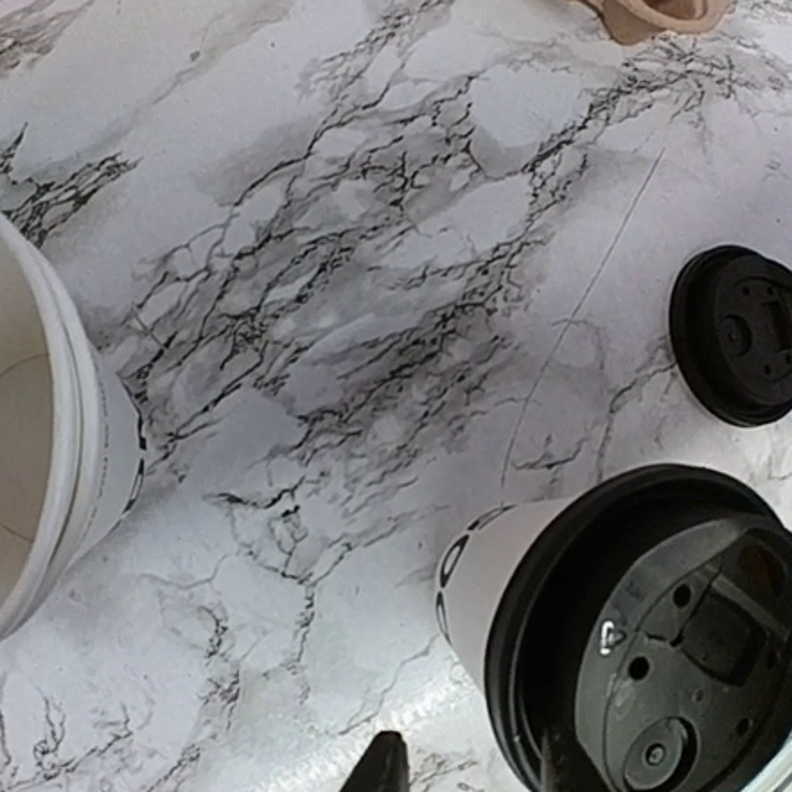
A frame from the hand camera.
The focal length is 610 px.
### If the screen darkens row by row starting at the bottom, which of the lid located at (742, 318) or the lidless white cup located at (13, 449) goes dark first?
the lidless white cup

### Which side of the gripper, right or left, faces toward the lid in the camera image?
right

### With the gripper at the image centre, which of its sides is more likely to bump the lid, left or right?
right

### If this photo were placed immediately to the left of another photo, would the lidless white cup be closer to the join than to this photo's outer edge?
no

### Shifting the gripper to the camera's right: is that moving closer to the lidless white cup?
no

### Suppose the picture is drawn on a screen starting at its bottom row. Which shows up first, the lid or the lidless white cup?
the lidless white cup

